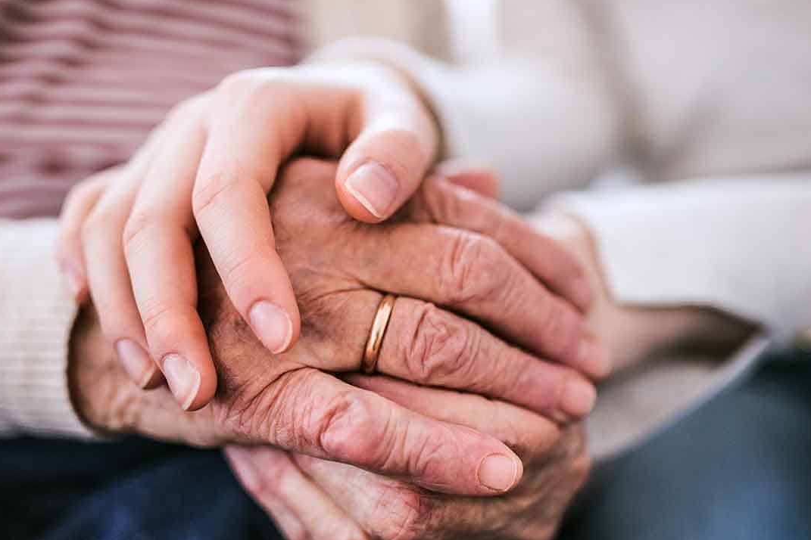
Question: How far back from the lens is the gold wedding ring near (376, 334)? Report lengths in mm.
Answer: It's roughly 226 millimeters from the lens.

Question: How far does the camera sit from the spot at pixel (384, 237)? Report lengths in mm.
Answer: It's about 234 millimeters away.

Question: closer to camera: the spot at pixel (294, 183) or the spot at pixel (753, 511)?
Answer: The spot at pixel (294, 183), by the look of it.

